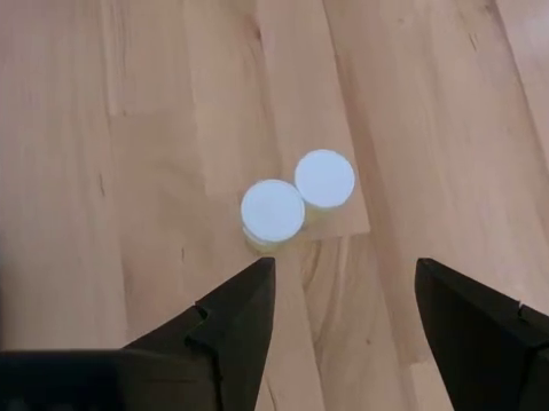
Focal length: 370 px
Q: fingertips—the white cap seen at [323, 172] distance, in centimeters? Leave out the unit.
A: 6.3
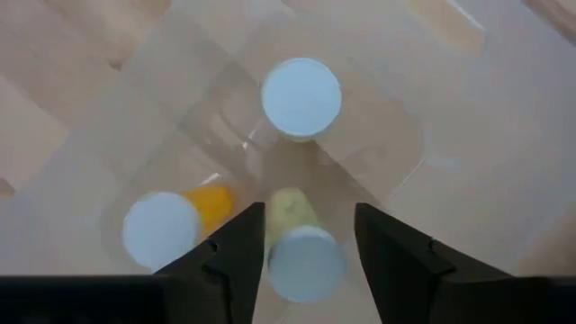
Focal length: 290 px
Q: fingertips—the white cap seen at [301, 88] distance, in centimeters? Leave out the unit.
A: 4.5
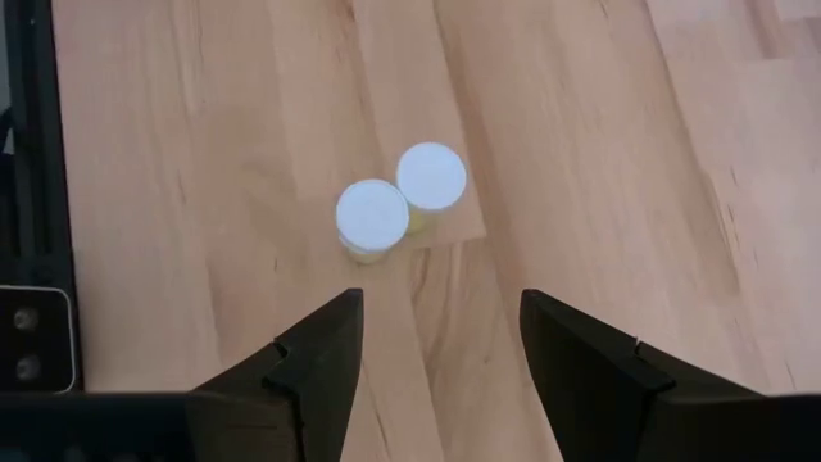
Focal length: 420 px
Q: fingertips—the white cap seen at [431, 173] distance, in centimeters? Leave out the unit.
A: 6.2
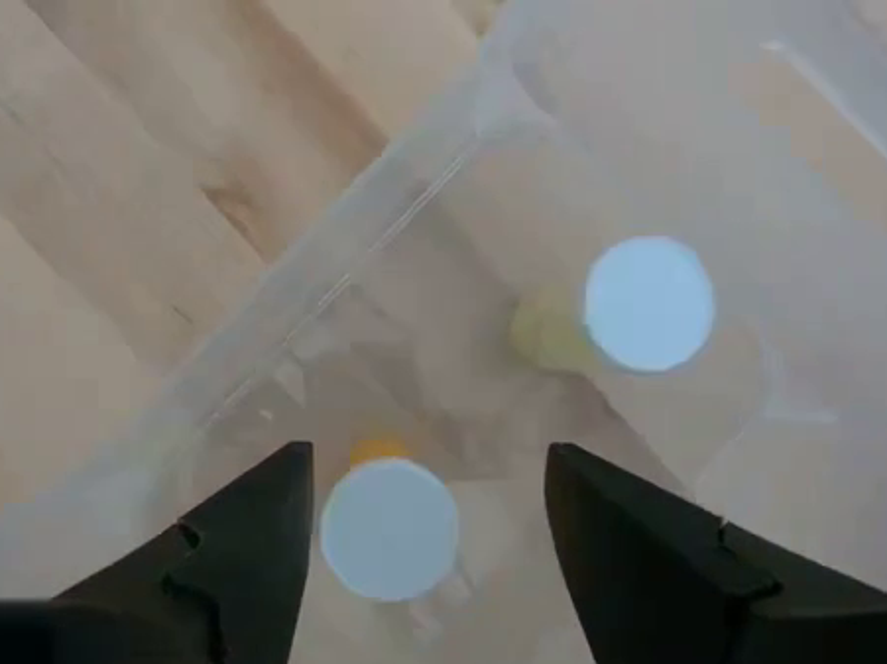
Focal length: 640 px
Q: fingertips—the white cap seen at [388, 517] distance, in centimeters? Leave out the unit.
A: 2.2
